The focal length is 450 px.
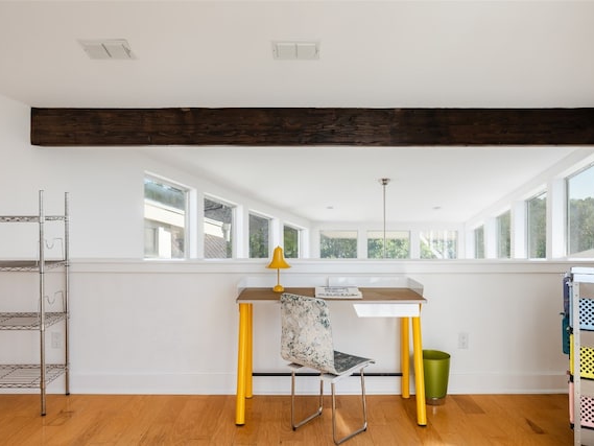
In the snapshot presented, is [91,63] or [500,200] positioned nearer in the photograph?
[91,63]

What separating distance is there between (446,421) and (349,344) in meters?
0.79

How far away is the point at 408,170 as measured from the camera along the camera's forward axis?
5556 millimetres

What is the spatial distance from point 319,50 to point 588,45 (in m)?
1.61

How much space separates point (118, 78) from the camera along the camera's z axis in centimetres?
297

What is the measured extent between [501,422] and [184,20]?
2993 millimetres

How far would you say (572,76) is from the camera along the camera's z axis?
9.38 ft

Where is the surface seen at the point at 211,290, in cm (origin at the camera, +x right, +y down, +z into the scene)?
(-60, 48, 316)

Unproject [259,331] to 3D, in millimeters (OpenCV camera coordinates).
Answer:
(-263, 762, 3136)

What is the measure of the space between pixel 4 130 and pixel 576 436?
3976 mm

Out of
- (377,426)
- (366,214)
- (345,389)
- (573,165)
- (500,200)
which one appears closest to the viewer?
(377,426)

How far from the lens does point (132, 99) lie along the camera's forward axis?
319 centimetres

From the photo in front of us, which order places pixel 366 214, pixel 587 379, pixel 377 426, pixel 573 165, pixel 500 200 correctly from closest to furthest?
1. pixel 587 379
2. pixel 377 426
3. pixel 573 165
4. pixel 500 200
5. pixel 366 214

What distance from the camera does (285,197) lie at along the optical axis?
707 cm

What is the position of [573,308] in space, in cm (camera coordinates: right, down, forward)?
(140, 43, 223)

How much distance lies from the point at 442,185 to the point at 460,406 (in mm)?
4072

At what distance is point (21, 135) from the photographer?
128 inches

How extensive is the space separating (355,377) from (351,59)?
7.00ft

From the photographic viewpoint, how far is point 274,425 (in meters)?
2.63

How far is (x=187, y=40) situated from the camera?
8.72 ft

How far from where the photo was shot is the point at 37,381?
10.1ft

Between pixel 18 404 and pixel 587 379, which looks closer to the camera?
pixel 587 379
